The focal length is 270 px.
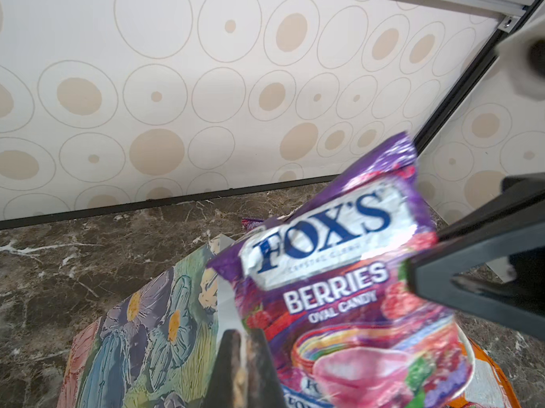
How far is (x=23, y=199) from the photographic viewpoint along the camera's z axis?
42.8 cm

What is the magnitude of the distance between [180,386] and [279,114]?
51.1 centimetres

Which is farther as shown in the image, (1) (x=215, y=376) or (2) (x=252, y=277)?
(2) (x=252, y=277)

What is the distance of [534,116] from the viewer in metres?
0.661

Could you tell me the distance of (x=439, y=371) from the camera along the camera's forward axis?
0.148 meters

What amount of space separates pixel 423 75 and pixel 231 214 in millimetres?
557

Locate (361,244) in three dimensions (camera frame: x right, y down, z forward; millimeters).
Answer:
(43, 18, 137)

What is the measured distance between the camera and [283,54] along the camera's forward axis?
18.50 inches

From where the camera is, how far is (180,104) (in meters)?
0.448

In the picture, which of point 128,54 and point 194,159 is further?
point 194,159

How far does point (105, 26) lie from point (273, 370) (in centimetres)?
42.1

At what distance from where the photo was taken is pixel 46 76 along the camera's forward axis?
1.067ft

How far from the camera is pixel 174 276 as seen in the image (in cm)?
19.7

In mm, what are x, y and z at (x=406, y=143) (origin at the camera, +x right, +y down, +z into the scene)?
(70, -30, 148)

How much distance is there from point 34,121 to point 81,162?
9.2cm

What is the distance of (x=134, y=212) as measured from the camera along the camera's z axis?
0.507 metres

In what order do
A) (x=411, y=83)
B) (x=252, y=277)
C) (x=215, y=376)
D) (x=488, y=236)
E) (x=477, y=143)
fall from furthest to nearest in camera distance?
(x=477, y=143)
(x=411, y=83)
(x=252, y=277)
(x=488, y=236)
(x=215, y=376)

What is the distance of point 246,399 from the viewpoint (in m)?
0.067

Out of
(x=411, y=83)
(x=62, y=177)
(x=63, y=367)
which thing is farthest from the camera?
(x=411, y=83)

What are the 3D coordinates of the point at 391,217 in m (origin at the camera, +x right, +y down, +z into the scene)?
(0.056, 0.006, 0.137)

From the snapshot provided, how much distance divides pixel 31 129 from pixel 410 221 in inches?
19.67

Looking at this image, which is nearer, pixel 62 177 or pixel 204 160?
pixel 62 177

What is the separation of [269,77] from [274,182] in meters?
0.265
